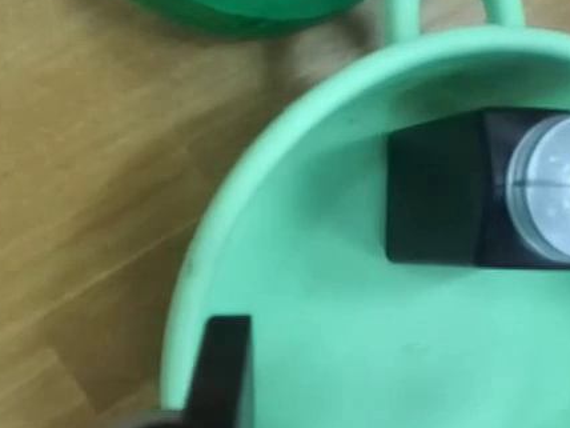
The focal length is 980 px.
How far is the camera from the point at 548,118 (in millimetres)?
200

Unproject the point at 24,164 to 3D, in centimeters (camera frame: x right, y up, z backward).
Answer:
(-6.0, 1.1, -23.1)

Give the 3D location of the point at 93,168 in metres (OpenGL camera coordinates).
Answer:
(-0.045, 0.011, -0.235)

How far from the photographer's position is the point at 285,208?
24.6 centimetres

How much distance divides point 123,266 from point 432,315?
8.2cm

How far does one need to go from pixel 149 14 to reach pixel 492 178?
0.10 m

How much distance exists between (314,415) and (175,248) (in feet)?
0.18

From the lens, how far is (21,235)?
23.1 centimetres

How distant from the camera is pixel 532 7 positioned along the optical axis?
27.0 cm

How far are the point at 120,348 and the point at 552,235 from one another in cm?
10.6

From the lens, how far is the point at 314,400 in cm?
24.9

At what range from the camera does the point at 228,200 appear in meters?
0.19

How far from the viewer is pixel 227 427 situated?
12.4 centimetres

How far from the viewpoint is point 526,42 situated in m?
0.21

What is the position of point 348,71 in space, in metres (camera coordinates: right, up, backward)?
(0.013, 0.029, -0.198)

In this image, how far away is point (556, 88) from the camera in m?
0.22

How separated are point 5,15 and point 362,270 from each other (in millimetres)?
106
